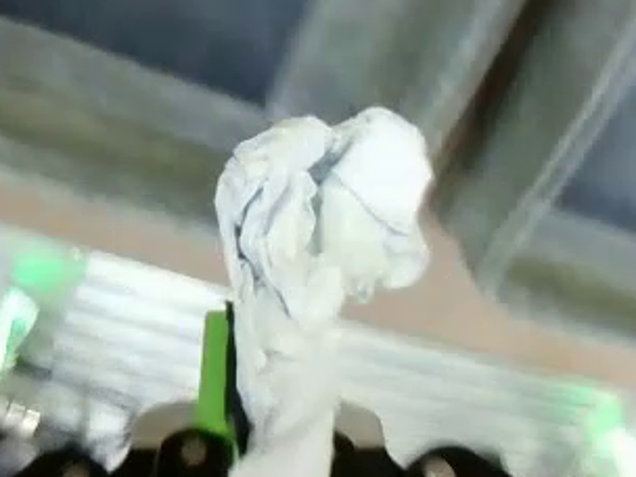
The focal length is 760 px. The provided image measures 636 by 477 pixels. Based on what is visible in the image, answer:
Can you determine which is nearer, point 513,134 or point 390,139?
point 390,139

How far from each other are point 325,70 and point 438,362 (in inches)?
17.12

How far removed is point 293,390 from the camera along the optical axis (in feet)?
0.413

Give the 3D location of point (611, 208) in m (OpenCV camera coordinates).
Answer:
(0.185, -0.016, 0.453)

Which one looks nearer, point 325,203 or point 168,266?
point 325,203

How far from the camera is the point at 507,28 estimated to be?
0.374 metres

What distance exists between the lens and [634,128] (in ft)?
1.373

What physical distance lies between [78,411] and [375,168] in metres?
0.619

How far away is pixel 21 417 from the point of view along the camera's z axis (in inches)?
24.65

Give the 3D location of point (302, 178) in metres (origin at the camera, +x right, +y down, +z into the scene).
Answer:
(-0.003, -0.011, 0.139)

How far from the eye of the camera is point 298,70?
359 mm

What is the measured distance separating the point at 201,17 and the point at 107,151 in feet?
0.254

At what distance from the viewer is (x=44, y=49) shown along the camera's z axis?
331 millimetres

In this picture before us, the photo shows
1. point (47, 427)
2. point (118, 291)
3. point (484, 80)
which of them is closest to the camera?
point (484, 80)

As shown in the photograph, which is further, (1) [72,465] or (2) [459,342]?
(2) [459,342]

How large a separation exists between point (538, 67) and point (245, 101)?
14.4cm

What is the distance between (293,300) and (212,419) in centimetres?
2.5

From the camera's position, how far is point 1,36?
1.059 feet

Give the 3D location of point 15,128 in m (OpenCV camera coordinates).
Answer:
(-0.127, -0.045, 0.301)

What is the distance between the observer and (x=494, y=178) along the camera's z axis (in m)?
0.367

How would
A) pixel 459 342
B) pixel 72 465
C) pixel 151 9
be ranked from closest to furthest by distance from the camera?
pixel 72 465, pixel 151 9, pixel 459 342

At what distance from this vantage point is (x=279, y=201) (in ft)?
0.451

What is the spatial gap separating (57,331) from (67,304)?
3.3cm
